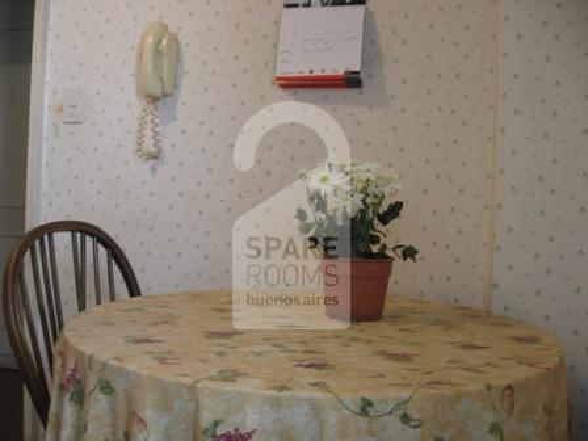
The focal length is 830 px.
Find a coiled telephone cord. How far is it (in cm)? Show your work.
Location: (145, 127)
Endpoints: (148, 159), (150, 99)
Size in the image = √((150 - 148)² + (159 - 99)²) = 60 px
True size ≈ 17.3 cm
Depth = focal length · true size / size in the image = 830 · 17.3 / 60 = 239.3 cm
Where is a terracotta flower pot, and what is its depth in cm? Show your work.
Location: (356, 288)
Endpoints: (324, 295), (389, 278)
Size in the image = √((389 - 324)² + (295 - 278)²) = 67 px
True size ≈ 14.5 cm
Depth = focal length · true size / size in the image = 830 · 14.5 / 67 = 179.6 cm
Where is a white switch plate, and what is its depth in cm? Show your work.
Location: (72, 105)
Endpoints: (72, 88), (74, 122)
Size in the image = √((74 - 72)² + (122 - 88)²) = 34 px
True size ≈ 10.1 cm
Depth = focal length · true size / size in the image = 830 · 10.1 / 34 = 246.6 cm
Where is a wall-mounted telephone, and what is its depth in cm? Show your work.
Location: (155, 83)
Endpoints: (147, 159), (160, 21)
Size in the image = √((160 - 147)² + (159 - 21)²) = 139 px
True size ≈ 38.6 cm
Depth = focal length · true size / size in the image = 830 · 38.6 / 139 = 230.5 cm
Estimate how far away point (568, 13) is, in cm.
203.3
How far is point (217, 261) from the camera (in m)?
2.349
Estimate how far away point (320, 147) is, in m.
2.258
